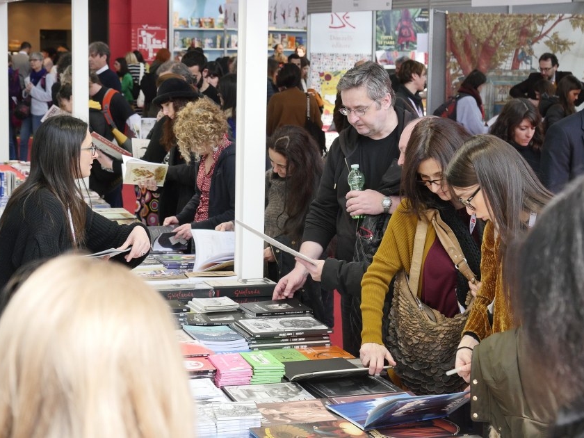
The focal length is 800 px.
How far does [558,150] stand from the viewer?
394 cm

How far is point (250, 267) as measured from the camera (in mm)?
3532

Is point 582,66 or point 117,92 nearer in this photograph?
point 117,92

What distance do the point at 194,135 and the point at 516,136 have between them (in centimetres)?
217

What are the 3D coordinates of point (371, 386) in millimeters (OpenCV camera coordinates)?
(241, 508, 2427)

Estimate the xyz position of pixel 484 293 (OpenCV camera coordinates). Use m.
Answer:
(0.54, 0.21, 2.24)

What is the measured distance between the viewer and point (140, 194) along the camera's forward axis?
17.8 feet

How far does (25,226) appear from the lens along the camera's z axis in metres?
2.63

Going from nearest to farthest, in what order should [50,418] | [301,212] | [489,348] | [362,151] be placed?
[50,418] → [489,348] → [362,151] → [301,212]

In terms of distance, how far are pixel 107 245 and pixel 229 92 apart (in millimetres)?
3439

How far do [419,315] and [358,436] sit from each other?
0.61 m

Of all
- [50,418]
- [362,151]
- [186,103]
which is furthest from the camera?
[186,103]

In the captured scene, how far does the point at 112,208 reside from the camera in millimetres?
5481

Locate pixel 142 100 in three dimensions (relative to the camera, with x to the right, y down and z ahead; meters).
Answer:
(-2.28, -1.80, 12.18)

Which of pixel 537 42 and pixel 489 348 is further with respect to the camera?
pixel 537 42

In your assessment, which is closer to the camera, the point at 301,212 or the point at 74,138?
the point at 74,138

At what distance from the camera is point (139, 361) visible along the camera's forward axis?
2.79 ft

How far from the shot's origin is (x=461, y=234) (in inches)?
98.7

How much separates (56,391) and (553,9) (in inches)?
395

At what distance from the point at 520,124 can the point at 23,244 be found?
3452 millimetres

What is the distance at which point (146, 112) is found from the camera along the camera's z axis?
933 cm

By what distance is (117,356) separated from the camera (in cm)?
84

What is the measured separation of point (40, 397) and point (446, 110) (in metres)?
8.09
